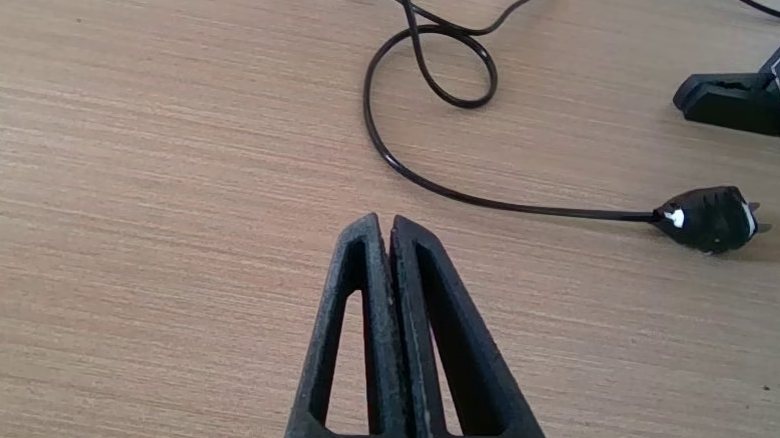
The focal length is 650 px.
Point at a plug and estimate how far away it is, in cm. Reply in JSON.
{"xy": [705, 215], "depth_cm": 31.0}
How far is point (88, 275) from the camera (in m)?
0.262
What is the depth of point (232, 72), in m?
0.340
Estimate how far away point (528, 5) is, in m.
0.413
